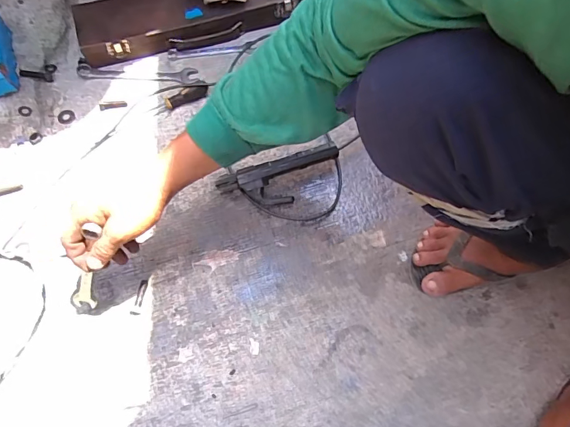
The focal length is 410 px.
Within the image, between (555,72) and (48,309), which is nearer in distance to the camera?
(555,72)

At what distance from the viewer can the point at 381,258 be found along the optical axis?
0.593m

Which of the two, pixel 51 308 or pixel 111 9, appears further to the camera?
pixel 111 9

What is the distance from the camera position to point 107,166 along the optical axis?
2.160ft

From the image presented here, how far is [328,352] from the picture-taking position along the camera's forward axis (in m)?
0.543

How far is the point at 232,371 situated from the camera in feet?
1.749

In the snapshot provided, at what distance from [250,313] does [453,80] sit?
416 millimetres

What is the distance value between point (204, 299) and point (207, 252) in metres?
0.068

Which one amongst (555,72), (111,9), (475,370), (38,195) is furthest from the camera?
(111,9)

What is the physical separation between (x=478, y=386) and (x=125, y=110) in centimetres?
67.2

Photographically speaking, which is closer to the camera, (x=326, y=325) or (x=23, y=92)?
(x=326, y=325)

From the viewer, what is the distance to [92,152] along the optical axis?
660mm

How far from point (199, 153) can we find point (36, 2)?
0.640 meters

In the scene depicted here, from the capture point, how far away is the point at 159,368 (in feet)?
1.758

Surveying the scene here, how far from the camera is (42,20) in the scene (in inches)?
29.99

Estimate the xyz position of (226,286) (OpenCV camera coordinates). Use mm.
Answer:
(-83, 103, 576)

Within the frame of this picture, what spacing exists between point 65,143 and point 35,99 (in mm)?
114

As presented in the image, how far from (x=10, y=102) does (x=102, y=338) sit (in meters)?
0.432

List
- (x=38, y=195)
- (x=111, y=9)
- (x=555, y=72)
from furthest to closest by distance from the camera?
(x=111, y=9) > (x=38, y=195) > (x=555, y=72)

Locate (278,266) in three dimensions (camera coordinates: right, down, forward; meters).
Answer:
(-0.010, 0.077, 0.588)

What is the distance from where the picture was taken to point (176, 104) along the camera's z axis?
69.2cm

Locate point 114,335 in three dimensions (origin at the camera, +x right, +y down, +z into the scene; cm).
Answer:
(-23.1, 16.5, 55.1)

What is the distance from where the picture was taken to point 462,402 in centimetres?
51.8
